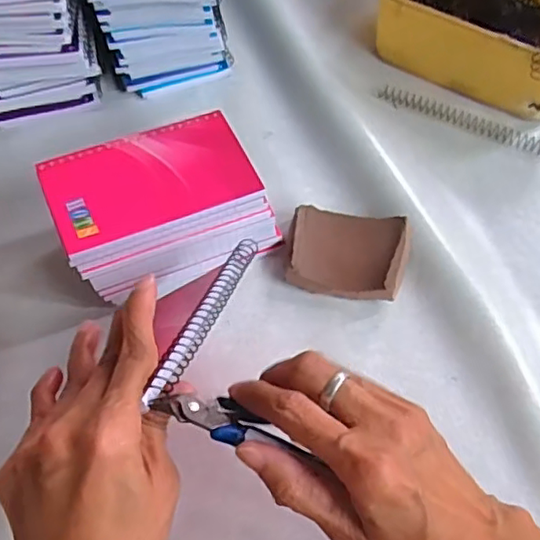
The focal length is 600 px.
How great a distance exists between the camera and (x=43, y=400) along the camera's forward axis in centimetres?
30.6

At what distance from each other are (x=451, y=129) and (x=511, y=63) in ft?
0.22

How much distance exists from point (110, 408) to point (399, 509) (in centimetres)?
12.6

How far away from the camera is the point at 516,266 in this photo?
0.45m

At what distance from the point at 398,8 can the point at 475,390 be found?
0.33m

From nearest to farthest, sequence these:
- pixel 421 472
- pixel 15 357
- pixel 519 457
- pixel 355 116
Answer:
pixel 421 472 < pixel 519 457 < pixel 15 357 < pixel 355 116

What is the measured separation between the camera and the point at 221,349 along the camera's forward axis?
0.42m

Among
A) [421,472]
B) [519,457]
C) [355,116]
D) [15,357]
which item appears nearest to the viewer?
[421,472]

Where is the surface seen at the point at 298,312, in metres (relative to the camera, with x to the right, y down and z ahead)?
(0.022, 0.032, 0.436)

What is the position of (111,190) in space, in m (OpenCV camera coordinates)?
(-0.101, -0.049, 0.408)

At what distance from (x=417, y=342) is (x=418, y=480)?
0.20 m

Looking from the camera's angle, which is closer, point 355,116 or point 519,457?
point 519,457

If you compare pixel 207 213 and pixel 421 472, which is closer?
pixel 421 472

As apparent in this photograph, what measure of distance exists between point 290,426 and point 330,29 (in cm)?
45.5

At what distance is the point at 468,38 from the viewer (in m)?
0.51

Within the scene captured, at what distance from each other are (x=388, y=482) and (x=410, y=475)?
1.2cm

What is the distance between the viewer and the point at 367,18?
602 millimetres

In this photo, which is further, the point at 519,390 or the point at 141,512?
the point at 519,390

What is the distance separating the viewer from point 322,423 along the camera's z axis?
0.782 feet

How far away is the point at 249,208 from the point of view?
41.5 cm

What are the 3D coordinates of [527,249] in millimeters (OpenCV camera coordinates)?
(203, -15, 464)

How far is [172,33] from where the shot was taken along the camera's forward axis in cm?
52.9

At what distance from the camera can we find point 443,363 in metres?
0.41
